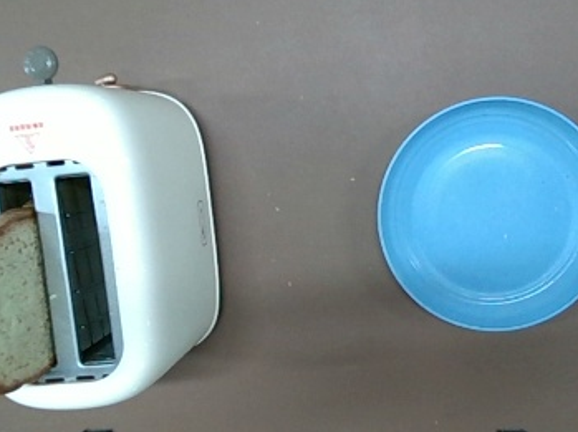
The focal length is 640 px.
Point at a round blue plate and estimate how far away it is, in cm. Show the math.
Pixel: (499, 192)
Opposite edges: (496, 98), (496, 330)
Apparent size = 330 - 98 = 232 px
Physical size ≈ 19.6 cm
Distance = focal length × physical size / apparent size = 640 × 19.6 / 232 = 54.1 cm
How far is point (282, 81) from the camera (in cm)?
56.1
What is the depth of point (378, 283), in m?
0.572
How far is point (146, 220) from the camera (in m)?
0.429
